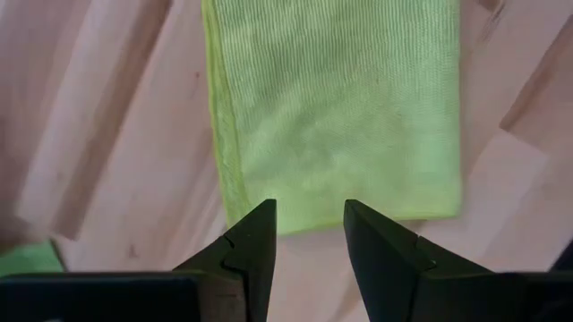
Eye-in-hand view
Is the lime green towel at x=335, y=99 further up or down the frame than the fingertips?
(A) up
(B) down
(A) up
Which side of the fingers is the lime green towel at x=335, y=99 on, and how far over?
Right by 0.7 in
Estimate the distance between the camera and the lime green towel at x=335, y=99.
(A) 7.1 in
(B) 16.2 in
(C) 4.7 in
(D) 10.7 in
(A) 7.1 in
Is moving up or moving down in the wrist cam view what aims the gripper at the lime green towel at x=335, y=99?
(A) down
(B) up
(B) up
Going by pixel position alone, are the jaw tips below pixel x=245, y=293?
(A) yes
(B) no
(B) no
